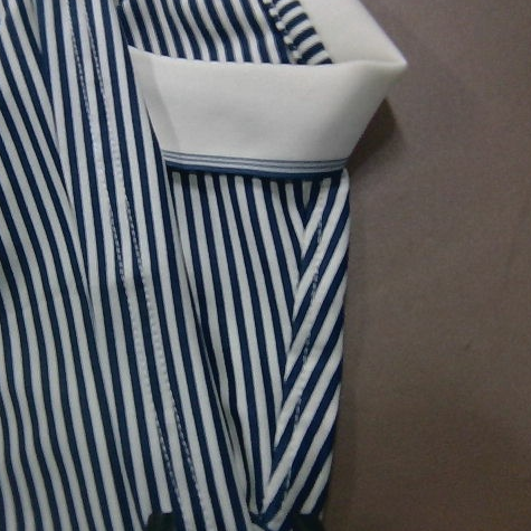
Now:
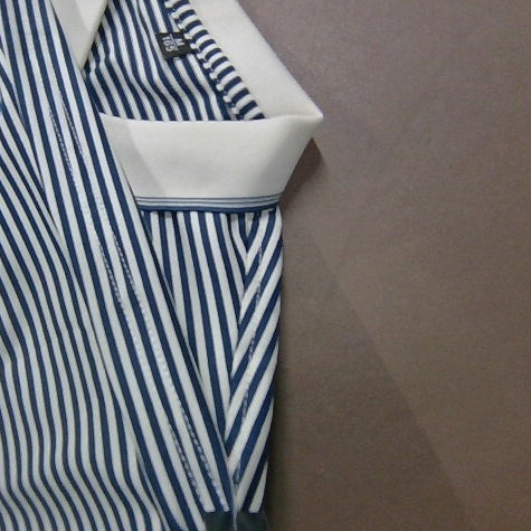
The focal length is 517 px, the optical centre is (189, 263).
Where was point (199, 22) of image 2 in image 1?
out of view
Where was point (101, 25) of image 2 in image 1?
out of view
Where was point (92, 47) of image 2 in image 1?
out of view
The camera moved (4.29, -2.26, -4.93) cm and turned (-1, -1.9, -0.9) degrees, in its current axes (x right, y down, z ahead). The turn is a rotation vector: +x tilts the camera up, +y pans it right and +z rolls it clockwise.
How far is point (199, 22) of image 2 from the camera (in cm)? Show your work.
In image 1: out of view, so can't triangulate
Depth by eye: about 24.8 cm
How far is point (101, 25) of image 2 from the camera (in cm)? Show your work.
In image 1: out of view, so can't triangulate
Depth by eye: about 25.5 cm
